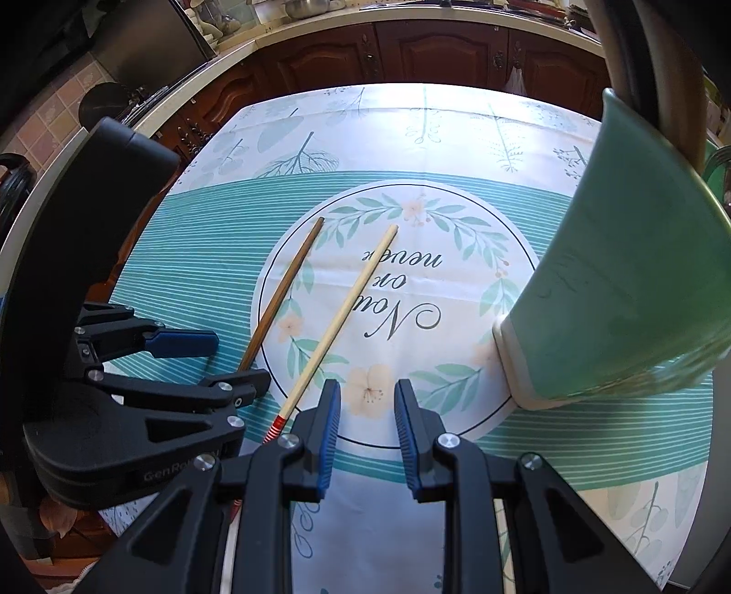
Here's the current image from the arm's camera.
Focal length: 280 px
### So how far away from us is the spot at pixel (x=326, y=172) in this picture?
246 millimetres

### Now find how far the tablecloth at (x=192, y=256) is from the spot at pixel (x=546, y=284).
290 millimetres

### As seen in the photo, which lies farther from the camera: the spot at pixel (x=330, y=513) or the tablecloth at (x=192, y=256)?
The tablecloth at (x=192, y=256)

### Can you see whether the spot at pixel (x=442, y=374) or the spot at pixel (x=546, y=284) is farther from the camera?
The spot at pixel (x=442, y=374)

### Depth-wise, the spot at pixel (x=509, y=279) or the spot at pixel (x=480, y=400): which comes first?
The spot at pixel (x=480, y=400)

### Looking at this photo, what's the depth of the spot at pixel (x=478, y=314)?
169 millimetres

